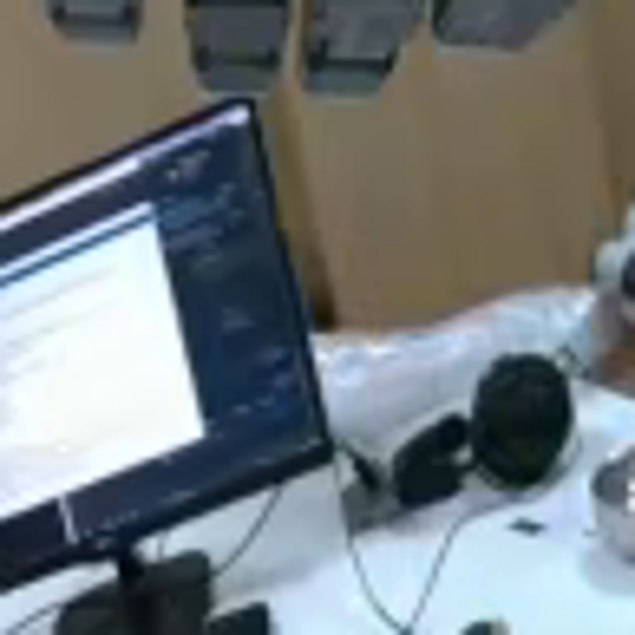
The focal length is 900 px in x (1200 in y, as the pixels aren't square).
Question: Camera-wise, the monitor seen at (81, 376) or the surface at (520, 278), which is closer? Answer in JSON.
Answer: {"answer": "monitor seen at (81, 376)"}

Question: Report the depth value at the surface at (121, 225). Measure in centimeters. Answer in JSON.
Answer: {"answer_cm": 100.8}

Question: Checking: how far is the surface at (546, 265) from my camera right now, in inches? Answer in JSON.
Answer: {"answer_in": 108.7}

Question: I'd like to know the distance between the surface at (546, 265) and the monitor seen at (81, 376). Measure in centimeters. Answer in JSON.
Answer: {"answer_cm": 199.2}

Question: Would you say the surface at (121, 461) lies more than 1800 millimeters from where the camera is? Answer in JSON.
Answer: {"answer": false}

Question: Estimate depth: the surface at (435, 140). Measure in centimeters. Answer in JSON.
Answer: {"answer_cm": 268.9}

